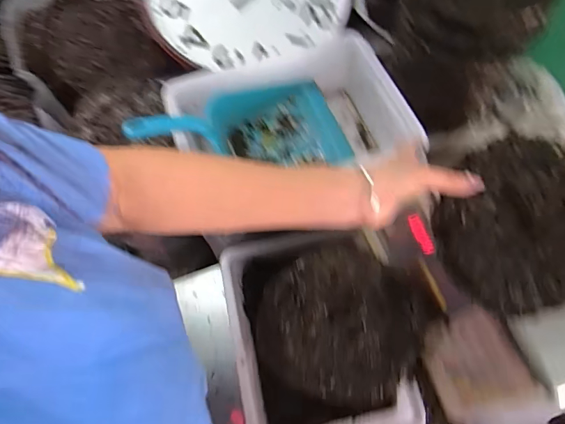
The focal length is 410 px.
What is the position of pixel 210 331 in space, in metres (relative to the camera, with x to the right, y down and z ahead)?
(-0.141, 0.235, 0.800)

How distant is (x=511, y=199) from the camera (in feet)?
1.515

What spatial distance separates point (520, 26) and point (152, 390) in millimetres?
618

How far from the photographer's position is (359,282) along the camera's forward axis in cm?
56.7

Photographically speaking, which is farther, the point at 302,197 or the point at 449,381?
the point at 449,381

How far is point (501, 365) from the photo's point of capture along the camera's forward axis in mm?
553

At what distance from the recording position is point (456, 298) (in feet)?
1.933

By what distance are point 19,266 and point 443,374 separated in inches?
22.11

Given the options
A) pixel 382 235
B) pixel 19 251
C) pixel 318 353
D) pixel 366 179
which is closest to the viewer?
pixel 19 251

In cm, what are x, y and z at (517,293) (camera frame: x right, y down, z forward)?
(26.1, 9.0, 45.1)

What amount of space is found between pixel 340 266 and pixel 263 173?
0.790 feet

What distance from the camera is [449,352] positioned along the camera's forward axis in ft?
1.919

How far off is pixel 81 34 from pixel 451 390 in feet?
3.000

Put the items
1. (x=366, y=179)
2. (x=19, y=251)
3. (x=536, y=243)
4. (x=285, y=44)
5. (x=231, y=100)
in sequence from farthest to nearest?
(x=285, y=44) > (x=231, y=100) > (x=536, y=243) > (x=366, y=179) > (x=19, y=251)

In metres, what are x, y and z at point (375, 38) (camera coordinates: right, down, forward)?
(0.191, -0.355, 0.852)

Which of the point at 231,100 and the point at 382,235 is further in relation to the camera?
the point at 231,100

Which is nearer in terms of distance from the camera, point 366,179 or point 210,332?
point 366,179

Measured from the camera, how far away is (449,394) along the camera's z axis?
0.585 meters

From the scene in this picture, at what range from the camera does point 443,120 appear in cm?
77.5

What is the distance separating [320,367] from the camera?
1.757 ft

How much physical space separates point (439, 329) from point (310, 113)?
0.432m

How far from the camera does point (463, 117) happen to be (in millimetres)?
753

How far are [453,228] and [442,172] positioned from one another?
0.247 feet
